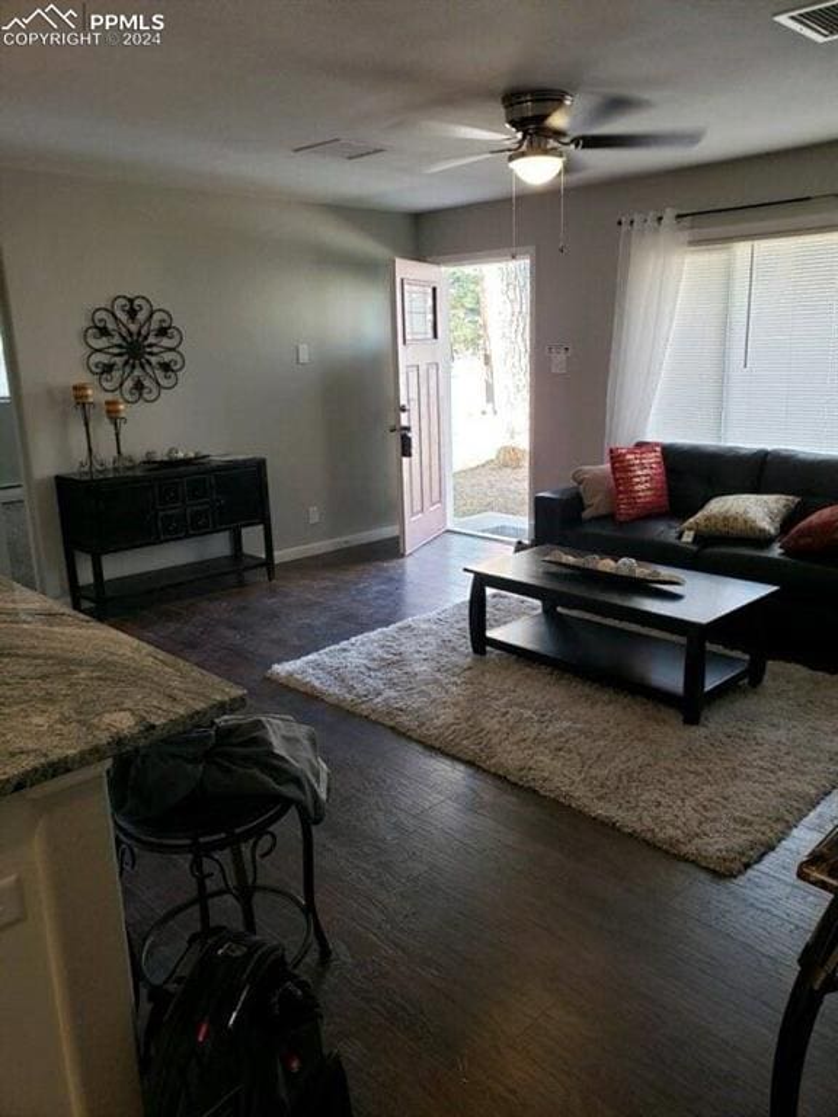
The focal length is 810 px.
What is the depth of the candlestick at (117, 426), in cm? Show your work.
Edges: (113, 398), (122, 464)
Real span ≈ 39.2 cm
Apparent span = √((122 − 113)² + (464 − 398)²) = 67 px
Depth = focal length × real span ÷ apparent span = 810 × 39.2 ÷ 67 = 473.9 cm
